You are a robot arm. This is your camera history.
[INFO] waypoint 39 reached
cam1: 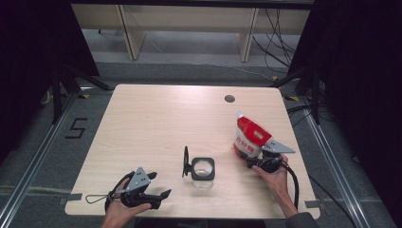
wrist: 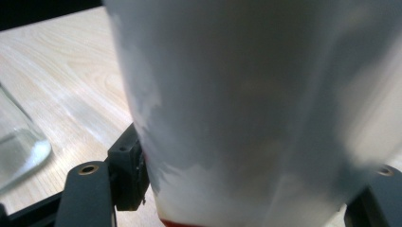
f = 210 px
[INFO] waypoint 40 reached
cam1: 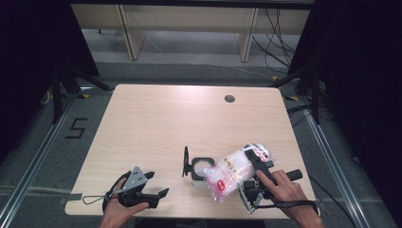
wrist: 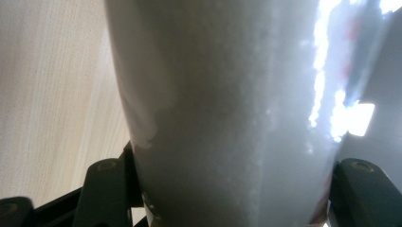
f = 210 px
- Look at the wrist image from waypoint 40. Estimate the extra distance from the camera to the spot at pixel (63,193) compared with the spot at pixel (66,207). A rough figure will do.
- Approx. 5 in.
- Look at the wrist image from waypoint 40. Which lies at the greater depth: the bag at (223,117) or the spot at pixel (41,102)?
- The spot at pixel (41,102).
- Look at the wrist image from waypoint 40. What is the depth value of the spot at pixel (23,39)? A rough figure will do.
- Approx. 5 in.
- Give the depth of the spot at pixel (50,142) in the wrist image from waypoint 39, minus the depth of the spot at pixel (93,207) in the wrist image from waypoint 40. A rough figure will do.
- 5 in.
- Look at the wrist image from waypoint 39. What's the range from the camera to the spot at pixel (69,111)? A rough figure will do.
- Approx. 9 in.
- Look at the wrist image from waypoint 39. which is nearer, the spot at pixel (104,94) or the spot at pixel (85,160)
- The spot at pixel (85,160).
